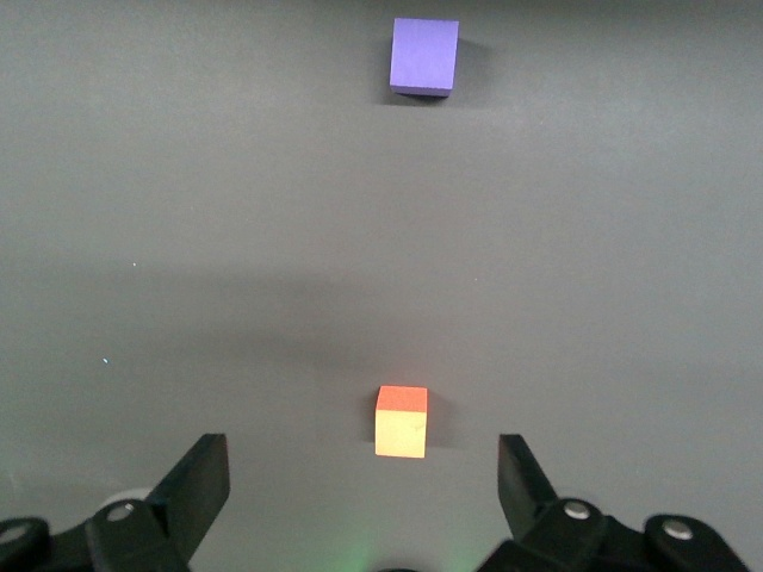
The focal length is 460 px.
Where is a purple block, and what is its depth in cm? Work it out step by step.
Position in the image: (422, 70)
Endpoints: (392, 54), (454, 59)
Span in the image = sqrt((454 - 392)**2 + (59 - 54)**2) = 62 px
Physical span ~ 5.8 cm
Depth = focal length * physical span / span in the image = 460 * 5.8 / 62 = 43.0 cm
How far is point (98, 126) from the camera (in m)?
0.540
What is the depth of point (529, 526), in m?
0.118
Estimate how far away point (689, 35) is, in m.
0.458
